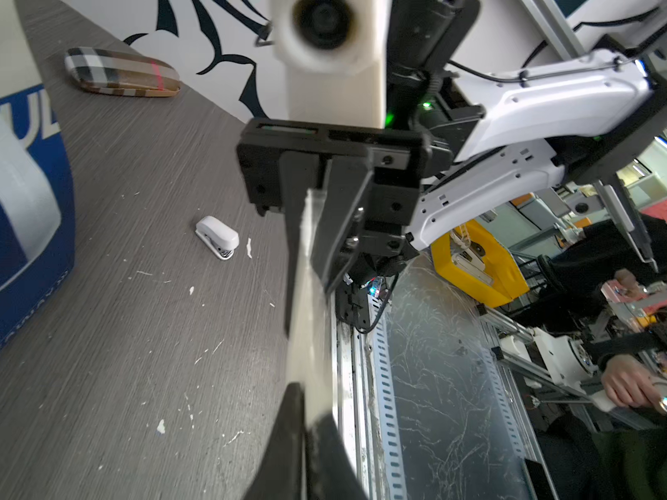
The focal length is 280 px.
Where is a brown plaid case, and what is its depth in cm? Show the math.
Position in the image: (118, 73)
Edges: (119, 95), (125, 53)
Apparent size = √((125 − 119)² + (95 − 53)²) = 42 px
True size ≈ 6.3 cm
Depth = focal length × true size ÷ apparent size = 280 × 6.3 ÷ 42 = 42.0 cm
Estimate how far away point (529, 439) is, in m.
0.612
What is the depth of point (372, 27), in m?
0.093
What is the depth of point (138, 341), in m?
0.293
